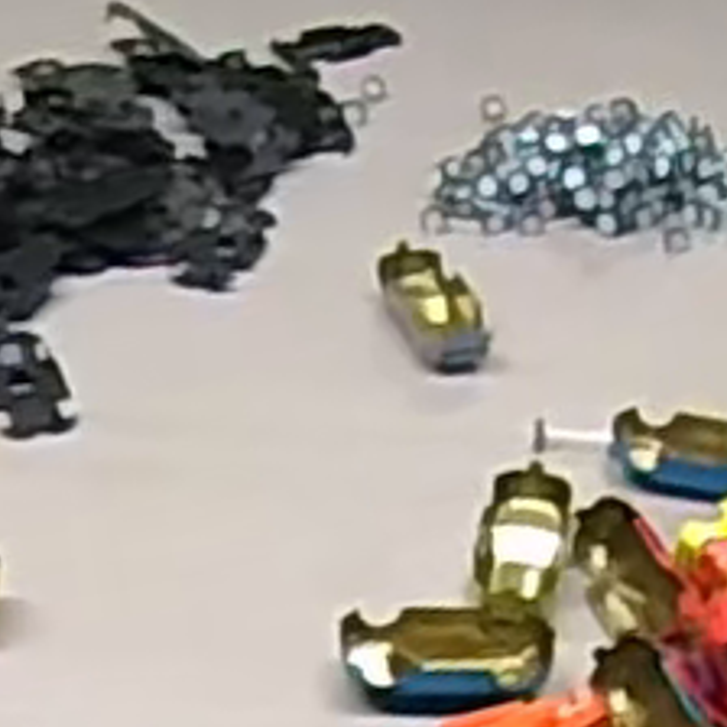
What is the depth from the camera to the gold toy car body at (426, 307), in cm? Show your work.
Edge pixels: (393, 245), (476, 371)
True span parallel to the image plane ~ 5.8 cm
Span in pixels = sqrt((476 - 393)**2 + (371 - 245)**2) = 151 px
Focal length ~ 2020 px
Distance from the camera = focal length * true span / span in pixels = 2020 * 5.8 / 151 = 77.6 cm
